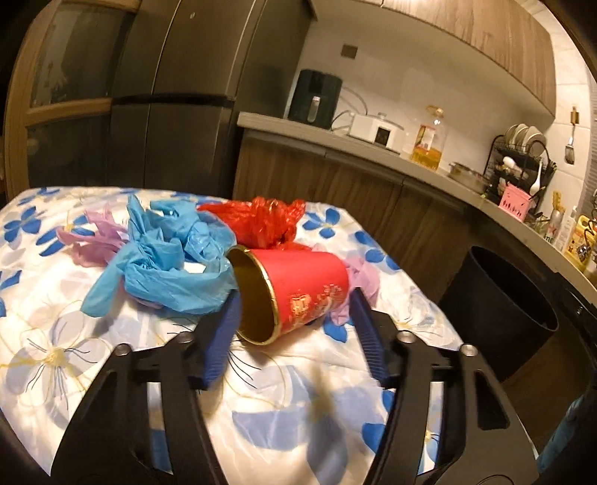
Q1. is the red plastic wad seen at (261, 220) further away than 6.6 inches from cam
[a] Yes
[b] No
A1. a

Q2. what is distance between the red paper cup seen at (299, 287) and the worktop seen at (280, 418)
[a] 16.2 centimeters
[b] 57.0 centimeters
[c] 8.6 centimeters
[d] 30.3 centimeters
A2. c

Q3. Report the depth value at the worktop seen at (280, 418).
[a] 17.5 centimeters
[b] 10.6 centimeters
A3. b

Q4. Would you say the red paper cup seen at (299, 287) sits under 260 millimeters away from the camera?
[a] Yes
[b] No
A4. a

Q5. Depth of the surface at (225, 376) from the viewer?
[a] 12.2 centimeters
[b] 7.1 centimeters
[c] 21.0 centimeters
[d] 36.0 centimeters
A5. a

